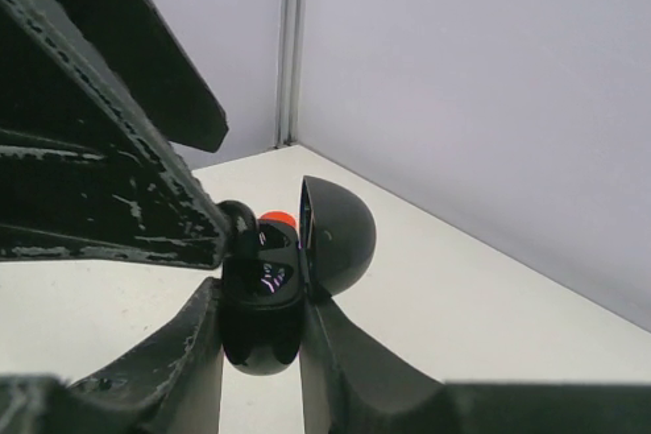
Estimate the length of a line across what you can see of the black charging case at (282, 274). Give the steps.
Actual size ≈ 3.4 cm
Endpoints: (223, 274), (360, 276)
Size in pixels = √((360 − 223)² + (276 − 274)²) = 137 px
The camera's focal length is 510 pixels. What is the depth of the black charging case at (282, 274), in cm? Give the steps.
Depth = focal length × actual size ÷ size in pixels = 510 × 3.4 ÷ 137 = 12.7 cm
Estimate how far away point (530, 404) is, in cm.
3.4
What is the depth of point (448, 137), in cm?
69.0
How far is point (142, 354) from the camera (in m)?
0.090
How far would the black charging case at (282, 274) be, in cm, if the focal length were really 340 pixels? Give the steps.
Depth = focal length × actual size ÷ size in pixels = 340 × 3.4 ÷ 137 = 8.4 cm
